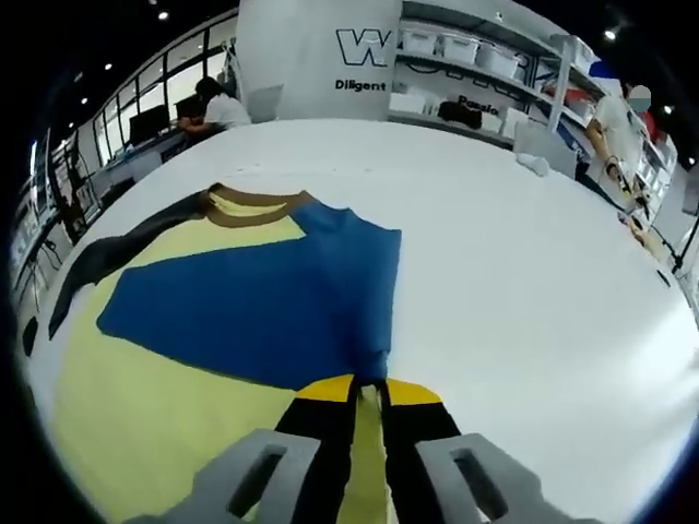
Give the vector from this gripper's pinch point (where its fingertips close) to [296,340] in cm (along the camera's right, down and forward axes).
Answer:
(-5.2, -1.4, 0.6)

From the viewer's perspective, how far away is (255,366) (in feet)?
0.393

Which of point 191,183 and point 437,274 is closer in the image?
point 437,274

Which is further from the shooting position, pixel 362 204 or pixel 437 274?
pixel 362 204

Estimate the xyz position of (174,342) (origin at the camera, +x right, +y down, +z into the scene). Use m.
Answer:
(-0.137, 0.050, 0.120)

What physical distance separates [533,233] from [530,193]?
0.197 m

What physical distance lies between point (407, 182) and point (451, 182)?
0.081 meters

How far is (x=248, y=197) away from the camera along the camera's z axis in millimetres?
247

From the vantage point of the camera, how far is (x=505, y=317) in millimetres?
157

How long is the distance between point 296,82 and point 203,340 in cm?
269.2

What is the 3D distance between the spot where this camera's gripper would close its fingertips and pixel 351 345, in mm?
23

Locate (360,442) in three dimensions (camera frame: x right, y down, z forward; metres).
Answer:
(-0.001, 0.085, 0.093)

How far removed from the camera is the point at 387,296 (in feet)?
0.506

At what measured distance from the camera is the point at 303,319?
0.144 m

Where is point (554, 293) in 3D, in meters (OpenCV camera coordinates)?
(0.198, 0.020, 0.177)

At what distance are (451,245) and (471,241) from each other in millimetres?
28

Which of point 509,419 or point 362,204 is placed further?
point 362,204

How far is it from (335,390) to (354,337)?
45 mm

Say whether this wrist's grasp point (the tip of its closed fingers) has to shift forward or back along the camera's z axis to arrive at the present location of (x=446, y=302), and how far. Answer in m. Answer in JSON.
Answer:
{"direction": "forward", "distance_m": 0.039}

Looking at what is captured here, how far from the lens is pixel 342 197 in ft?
0.887

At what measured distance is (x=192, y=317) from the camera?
0.136 meters

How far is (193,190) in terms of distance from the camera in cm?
30.0

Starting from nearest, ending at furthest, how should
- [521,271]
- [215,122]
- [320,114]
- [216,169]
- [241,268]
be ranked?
[241,268] < [521,271] < [216,169] < [215,122] < [320,114]

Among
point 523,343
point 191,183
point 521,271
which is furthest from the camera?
point 191,183

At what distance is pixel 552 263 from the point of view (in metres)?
0.210

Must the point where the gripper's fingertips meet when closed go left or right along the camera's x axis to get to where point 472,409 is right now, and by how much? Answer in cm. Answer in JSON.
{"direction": "right", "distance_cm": 5.4}

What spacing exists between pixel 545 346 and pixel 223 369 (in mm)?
236
